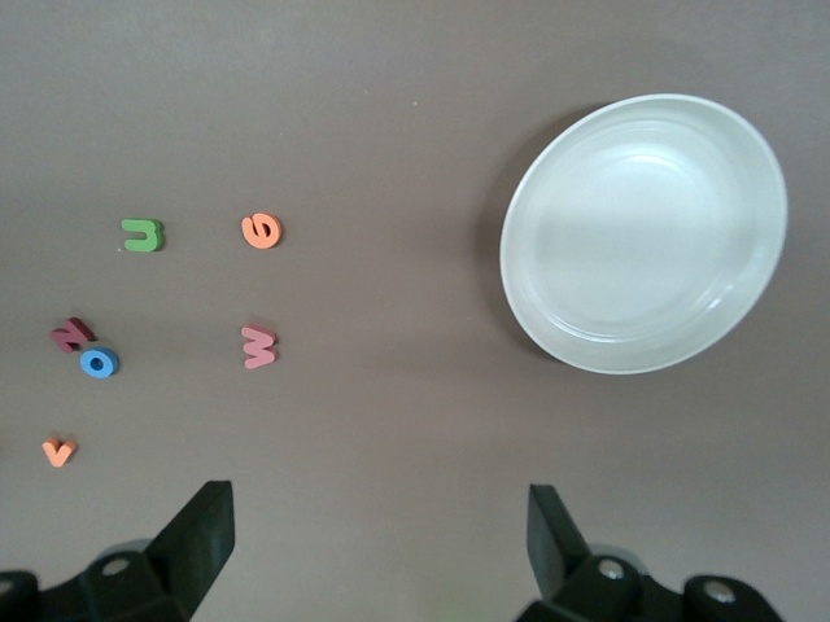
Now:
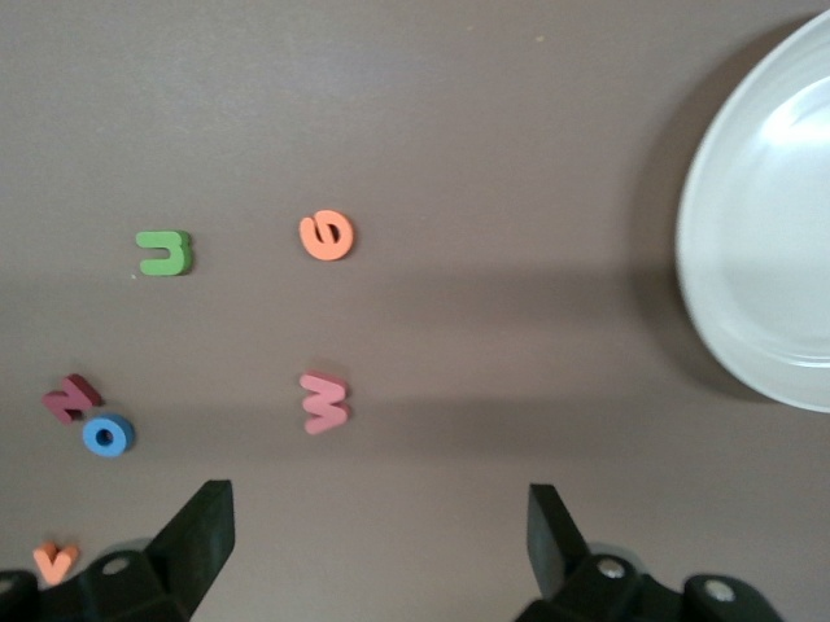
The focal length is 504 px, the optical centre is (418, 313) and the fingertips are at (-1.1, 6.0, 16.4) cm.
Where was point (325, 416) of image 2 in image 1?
[259, 357]
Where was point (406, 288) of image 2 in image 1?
[318, 269]
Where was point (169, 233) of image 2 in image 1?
[146, 222]
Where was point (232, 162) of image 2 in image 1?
[193, 173]
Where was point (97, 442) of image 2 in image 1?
[91, 367]
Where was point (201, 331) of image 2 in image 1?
[169, 292]
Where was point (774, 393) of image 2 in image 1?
[548, 347]
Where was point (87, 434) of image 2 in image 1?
[83, 361]
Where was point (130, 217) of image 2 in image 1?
[117, 207]
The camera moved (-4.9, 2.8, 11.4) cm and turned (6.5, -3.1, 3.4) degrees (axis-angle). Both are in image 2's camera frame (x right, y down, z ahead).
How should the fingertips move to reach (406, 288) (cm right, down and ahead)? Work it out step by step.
Match in image 1: (318, 269)
Lens distortion: small
With the camera's turn undone = (318, 269) rotated by (-6.5, 3.1, -3.4) degrees = (346, 332)
Disparity in x = 346 - 406 = -60 px
Pixels from centre = 346 - 418 = -72 px
Depth = (focal length * move right - pixels from centre * move ahead) / disparity = (504 * (-4.9) - (-72) * 11.4) / (-60) = (-2469.6 - (-820.8)) / (-60) = -1648.8 / (-60) = 27.5 cm
Right of the camera = (x - centre x) * depth / focal length = (406 - 418) * 27.5 / 504 = -0.7 cm
Down from the camera = (y - centre y) * depth / focal length = (288 - 313) * 27.5 / 504 = -1.4 cm
From the fingertips = (right, down, depth) - fingertips = (-0.7, -1.4, 27.5) - (-1.1, 6.0, 16.4) = (0.4, -7.4, 11.1) cm
Between the fingers? no
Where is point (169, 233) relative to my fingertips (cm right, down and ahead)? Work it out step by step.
Match in image 1: (146, 222)
Lens distortion: small
With the camera's turn undone = (146, 222) rotated by (-6.5, 3.1, -3.4) degrees = (180, 297)
Disparity in y = 297 - 233 = 64 px
Pixels from centre = 297 - 313 = -16 px
Depth = (focal length * move down - pixels from centre * move ahead) / disparity = (504 * 2.8 - (-16) * 11.4) / 64 = (1411.2 - (-182.4)) / 64 = 1593.6 / 64 = 24.9 cm
Right of the camera ~ -12.4 cm
Down from the camera ~ -3.9 cm
From the fingertips = (right, down, depth) - fingertips = (-12.4, -3.9, 24.9) - (-1.1, 6.0, 16.4) = (-11.3, -9.9, 8.5) cm
Between the fingers? no
